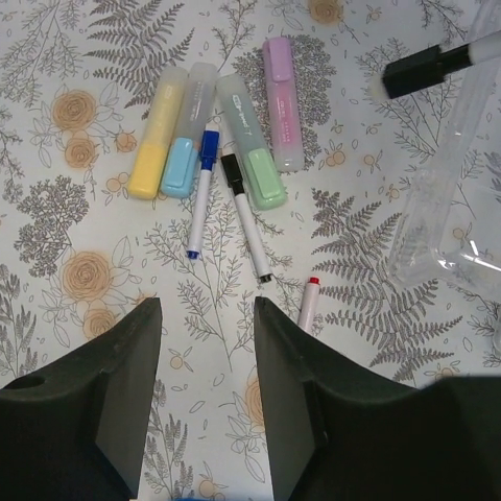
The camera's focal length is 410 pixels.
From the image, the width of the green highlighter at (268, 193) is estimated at 23 millimetres.
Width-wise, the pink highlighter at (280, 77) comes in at 22 millimetres.
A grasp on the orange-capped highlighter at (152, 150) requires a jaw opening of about 22 millimetres.
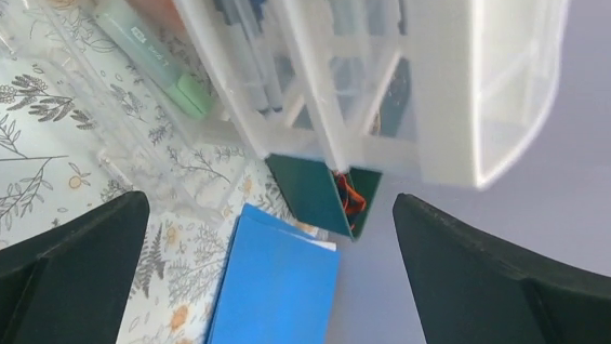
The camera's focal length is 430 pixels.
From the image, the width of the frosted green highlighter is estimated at 25 millimetres.
